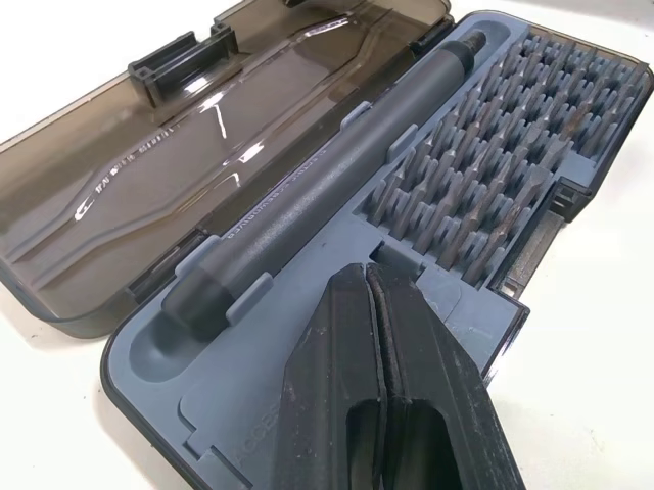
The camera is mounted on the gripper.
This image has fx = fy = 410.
From the camera, how far is the long grey driver handle located at (327, 184) in cm? Reply in plain English.
=> Maybe 13.1 cm.
Where along the depth axis is point (111, 293), counting from the camera in cm? Reply in plain English.
=> 11.7 cm, roughly.
Point (473, 131) is it farther from camera than point (257, 309)?
=> Yes.
i need the depth for point (633, 420)
Give it in cm. Reply in plain English.
=> Around 10.2 cm.
Where along the depth axis is point (73, 157), counting from the camera in cm? Reply in plain English.
=> Depth: 15.4 cm.
Between point (515, 210) and point (218, 471), what's closest to the camera? Reply in plain English.
=> Point (218, 471) is the nearer one.
I want to know how far the long grey driver handle located at (327, 184) is from point (633, 420). Give it in cm. Reply in plain English.
=> Straight line: 10.5 cm.
